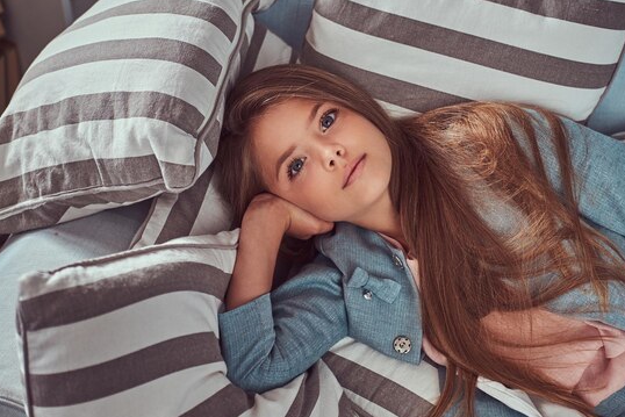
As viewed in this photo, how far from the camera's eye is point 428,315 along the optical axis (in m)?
1.19

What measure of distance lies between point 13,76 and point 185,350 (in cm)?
106

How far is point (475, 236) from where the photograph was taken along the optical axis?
3.96ft

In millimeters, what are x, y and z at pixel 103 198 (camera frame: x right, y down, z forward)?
(-282, -14, 1150)

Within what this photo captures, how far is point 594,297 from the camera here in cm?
116

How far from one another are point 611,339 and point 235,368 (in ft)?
1.71

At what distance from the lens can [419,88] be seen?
1.28m

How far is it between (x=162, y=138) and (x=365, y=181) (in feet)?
0.93

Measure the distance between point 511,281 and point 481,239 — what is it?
72 millimetres

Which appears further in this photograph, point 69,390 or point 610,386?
point 610,386

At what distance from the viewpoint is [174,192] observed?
1.12m

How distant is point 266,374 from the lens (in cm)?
109

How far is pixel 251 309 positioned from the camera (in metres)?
1.09

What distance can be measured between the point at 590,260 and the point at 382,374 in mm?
326

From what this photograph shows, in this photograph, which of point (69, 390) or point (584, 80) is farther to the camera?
point (584, 80)

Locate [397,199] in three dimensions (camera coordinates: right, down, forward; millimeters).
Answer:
(126, -14, 1253)

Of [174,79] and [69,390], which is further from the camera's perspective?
[174,79]

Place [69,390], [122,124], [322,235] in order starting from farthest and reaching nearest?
1. [322,235]
2. [122,124]
3. [69,390]

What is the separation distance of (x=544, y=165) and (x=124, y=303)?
627mm

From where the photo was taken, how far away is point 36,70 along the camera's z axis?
122 cm

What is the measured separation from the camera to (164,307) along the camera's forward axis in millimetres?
962

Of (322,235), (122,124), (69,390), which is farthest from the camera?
(322,235)

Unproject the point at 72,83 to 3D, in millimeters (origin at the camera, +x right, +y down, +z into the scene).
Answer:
(-325, -170, 1154)
